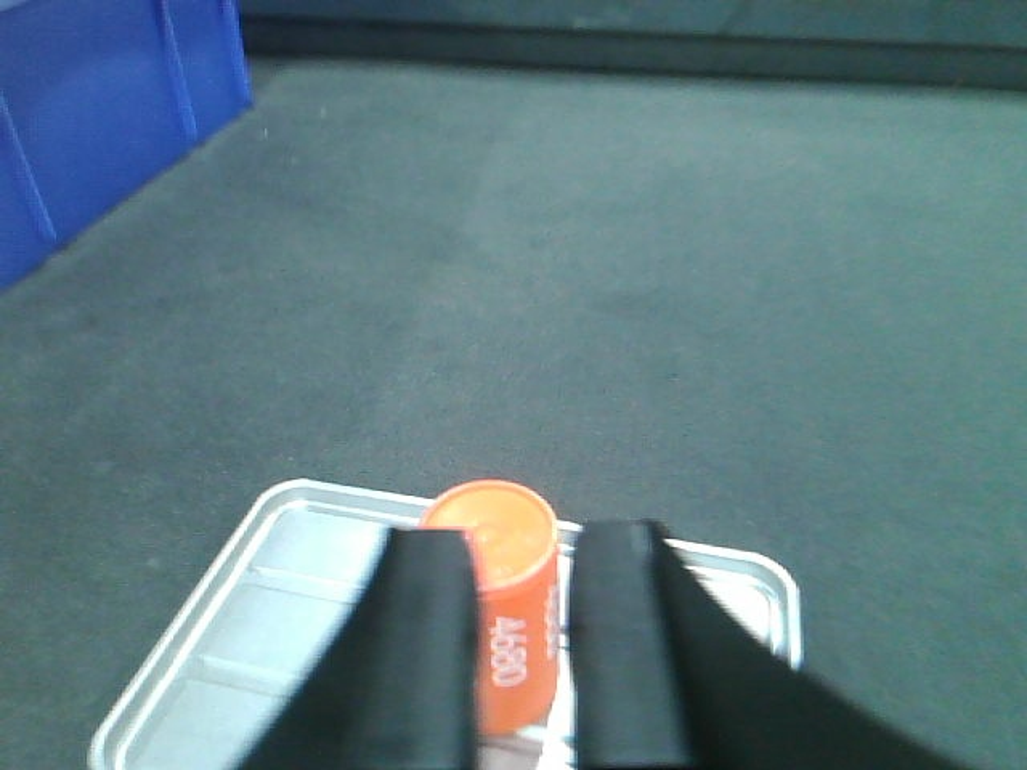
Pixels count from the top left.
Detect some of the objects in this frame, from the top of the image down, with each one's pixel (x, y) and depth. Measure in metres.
1. blue plastic bin: [98, 98], 0.587 m
2. orange cylinder: [511, 531], 0.255 m
3. silver metal tray: [294, 568], 0.344 m

